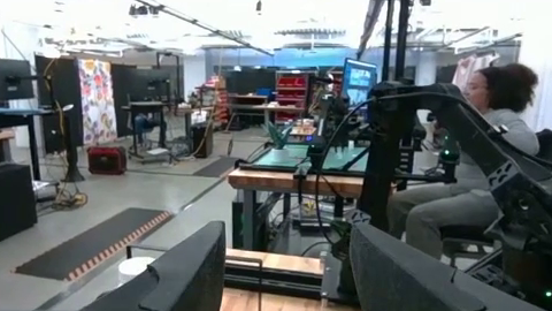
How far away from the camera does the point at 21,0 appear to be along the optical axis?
16.314ft

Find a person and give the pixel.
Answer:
(519, 134)

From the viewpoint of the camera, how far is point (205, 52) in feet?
18.34

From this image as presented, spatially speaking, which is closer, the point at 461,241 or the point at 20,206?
the point at 461,241

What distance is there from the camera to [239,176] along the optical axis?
1.81m

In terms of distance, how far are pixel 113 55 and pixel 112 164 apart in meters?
1.67

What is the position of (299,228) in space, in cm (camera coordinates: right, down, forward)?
(18.1, 57.4, 290.2)

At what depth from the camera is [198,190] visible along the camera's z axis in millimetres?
4370

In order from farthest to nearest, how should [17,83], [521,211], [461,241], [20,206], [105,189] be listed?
[105,189]
[17,83]
[20,206]
[461,241]
[521,211]

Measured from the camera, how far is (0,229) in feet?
9.42

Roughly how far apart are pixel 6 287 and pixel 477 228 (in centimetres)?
270.0

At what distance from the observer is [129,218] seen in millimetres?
3487

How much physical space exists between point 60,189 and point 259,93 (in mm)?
3036

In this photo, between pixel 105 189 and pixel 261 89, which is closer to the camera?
pixel 105 189

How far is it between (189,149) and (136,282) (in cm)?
599.5

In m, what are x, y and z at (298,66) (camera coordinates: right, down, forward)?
(0.318, -1.290, 5.515)

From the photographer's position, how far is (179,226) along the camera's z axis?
332.6 cm

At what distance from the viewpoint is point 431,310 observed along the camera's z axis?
6.6cm
